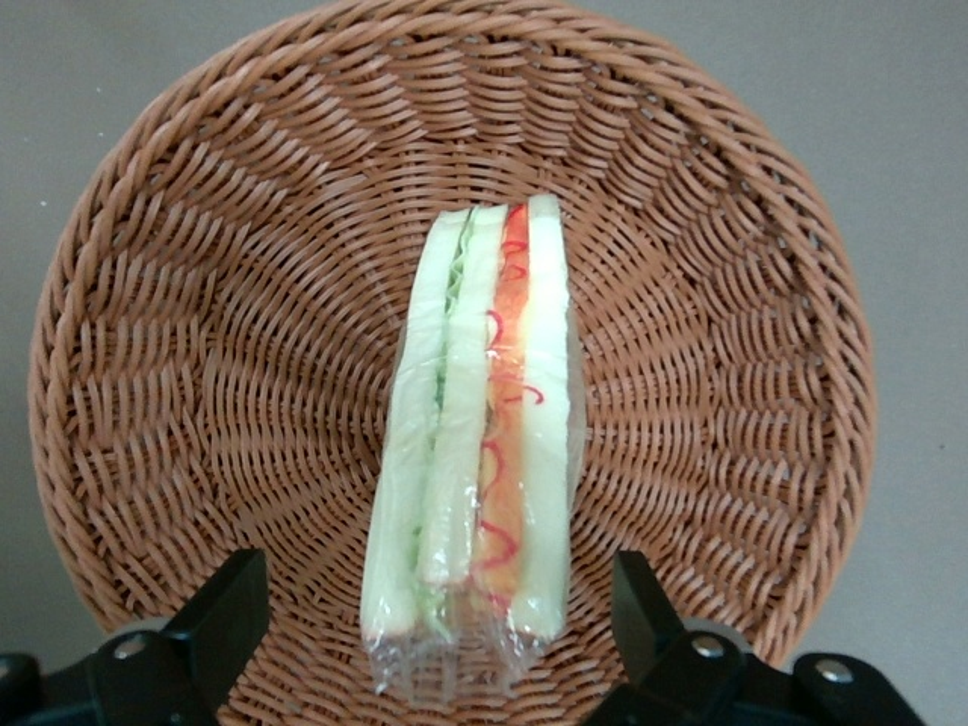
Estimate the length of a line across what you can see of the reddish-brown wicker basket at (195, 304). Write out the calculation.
Real size ≈ 28.8 cm
Edge pixels: (31, 363), (871, 363)
Size in pixels = 871 - 31 = 840 px
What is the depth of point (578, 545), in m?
0.253
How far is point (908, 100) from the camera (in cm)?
24.2
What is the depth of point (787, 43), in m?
0.239
